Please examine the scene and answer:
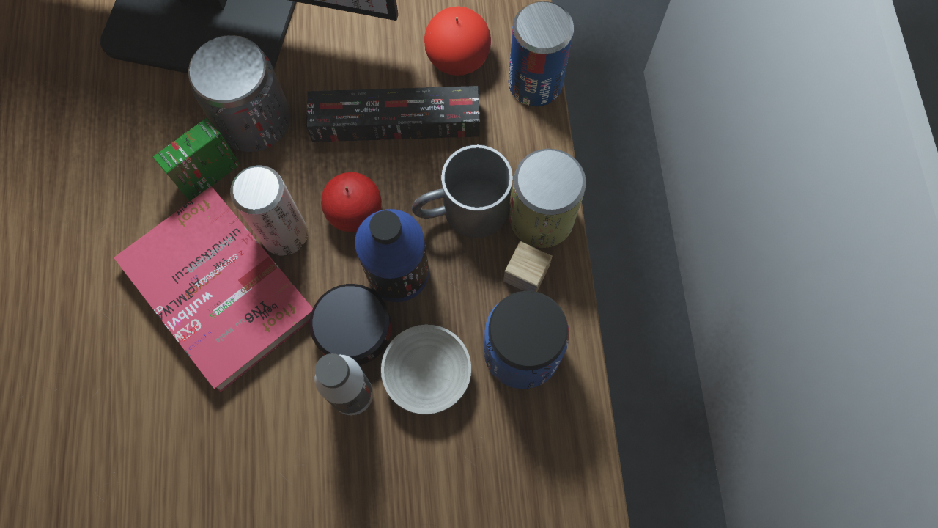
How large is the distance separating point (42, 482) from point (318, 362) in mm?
349

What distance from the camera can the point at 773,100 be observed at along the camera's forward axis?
112.9cm

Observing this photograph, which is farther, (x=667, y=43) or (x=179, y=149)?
(x=667, y=43)

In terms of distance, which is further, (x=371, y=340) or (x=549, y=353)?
(x=371, y=340)

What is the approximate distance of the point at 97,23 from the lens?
40.43 inches

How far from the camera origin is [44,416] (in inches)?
34.45

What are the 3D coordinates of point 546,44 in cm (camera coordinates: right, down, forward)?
(8.2, -23.4, 87.5)

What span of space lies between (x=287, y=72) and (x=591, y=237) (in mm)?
843

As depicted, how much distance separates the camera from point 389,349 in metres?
0.869

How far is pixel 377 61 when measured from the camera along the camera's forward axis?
39.73 inches

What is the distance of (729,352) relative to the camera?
1.403m

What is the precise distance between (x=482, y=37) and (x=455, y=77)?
71 mm

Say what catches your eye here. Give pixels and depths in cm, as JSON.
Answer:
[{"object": "block", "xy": [527, 268], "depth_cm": 88.4}, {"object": "box", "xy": [197, 159], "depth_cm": 89.6}]

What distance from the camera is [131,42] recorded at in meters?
1.007

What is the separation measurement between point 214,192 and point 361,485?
0.365 m

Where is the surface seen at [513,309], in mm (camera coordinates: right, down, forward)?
(43, 44, 802)

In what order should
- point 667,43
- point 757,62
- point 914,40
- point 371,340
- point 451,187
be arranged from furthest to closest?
point 914,40, point 667,43, point 757,62, point 451,187, point 371,340

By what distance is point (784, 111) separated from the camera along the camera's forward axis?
109.7 centimetres
